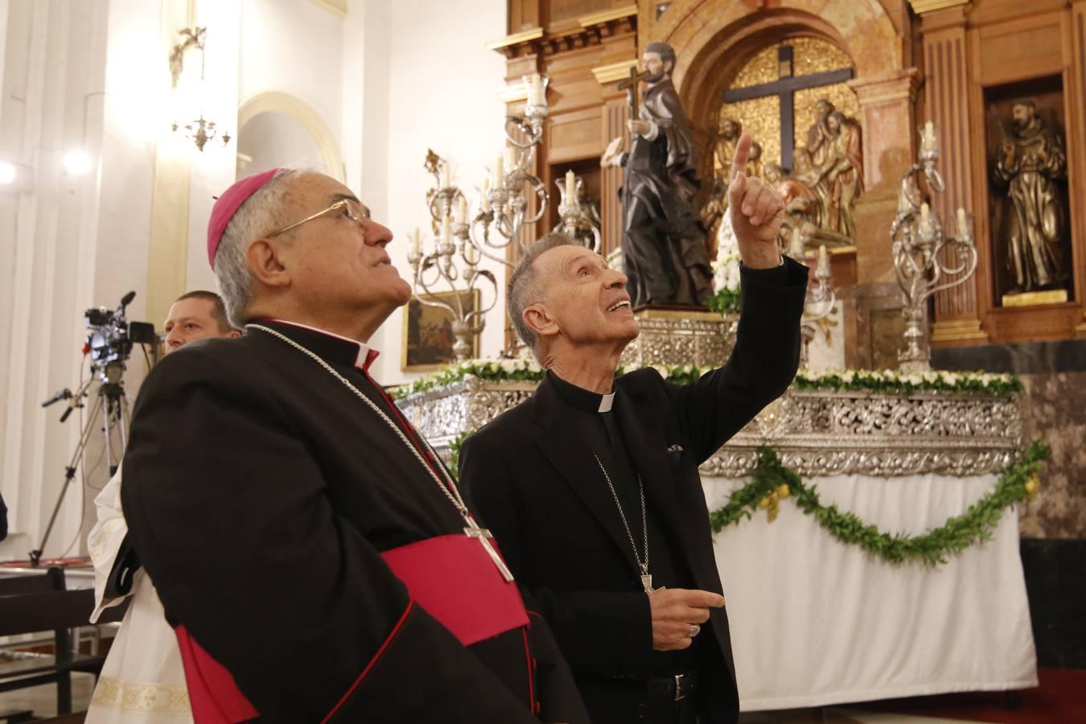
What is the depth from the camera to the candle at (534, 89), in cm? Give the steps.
Edge pixels: (536, 72), (536, 105)
Physical size across the view ~ 19.1 cm
Size in the image = 105 - 72 = 33 px
Focal length ~ 1000 px
Depth = focal length * physical size / size in the image = 1000 * 19.1 / 33 = 578.8 cm
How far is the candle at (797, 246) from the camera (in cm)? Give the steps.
Edge pixels: (796, 227), (796, 260)
Physical size across the view ~ 21.3 cm
Size in the image = 260 - 227 = 33 px
Depth = focal length * physical size / size in the image = 1000 * 21.3 / 33 = 645.5 cm
